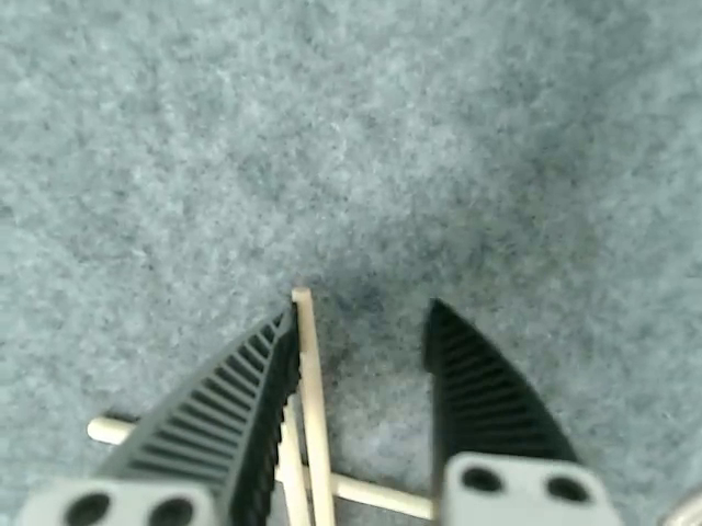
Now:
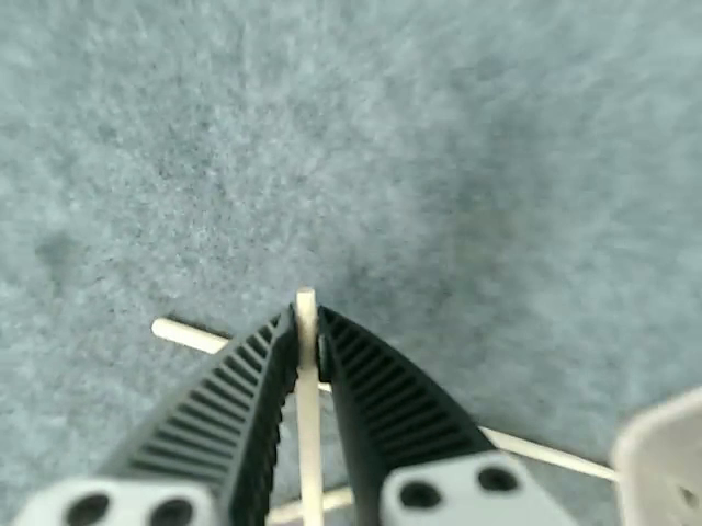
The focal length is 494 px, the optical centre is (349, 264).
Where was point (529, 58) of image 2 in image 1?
[582, 70]
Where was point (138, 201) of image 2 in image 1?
[53, 288]
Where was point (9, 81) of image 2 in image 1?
out of view
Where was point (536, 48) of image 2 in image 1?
[594, 54]
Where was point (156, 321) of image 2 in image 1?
[92, 421]
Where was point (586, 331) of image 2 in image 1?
[634, 407]
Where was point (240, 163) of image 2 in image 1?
[177, 236]
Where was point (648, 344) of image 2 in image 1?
out of view
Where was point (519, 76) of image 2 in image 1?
[565, 96]
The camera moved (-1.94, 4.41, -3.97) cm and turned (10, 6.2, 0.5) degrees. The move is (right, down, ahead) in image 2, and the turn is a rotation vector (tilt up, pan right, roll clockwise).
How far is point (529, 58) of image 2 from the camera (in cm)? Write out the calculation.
In image 1: (582, 70)
Lens distortion: small
Without the rotation = (582, 70) rotated by (-10, -6.2, -0.5) degrees = (509, 168)
Shift in y = 168 - 58 = 110 px
Pixels from centre = 168 - 264 = -96 px
Depth = (focal length * move down - pixels from centre * move ahead) / shift = (494 * 4.41 - (-96) * (-3.97)) / 110 = (2178.54 - 381.12) / 110 = 1797.42 / 110 = 16.3 cm
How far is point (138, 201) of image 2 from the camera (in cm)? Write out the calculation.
In image 1: (53, 288)
Lens distortion: small
Without the rotation = (53, 288) rotated by (-10, -6.2, -0.5) degrees = (-34, 385)
Shift in y = 385 - 201 = 184 px
Pixels from centre = 385 - 264 = 121 px
Depth = (focal length * move down - pixels from centre * move ahead) / shift = (494 * 4.41 - 121 * (-3.97)) / 184 = (2178.54 - (-480.37)) / 184 = 2658.91 / 184 = 14.5 cm
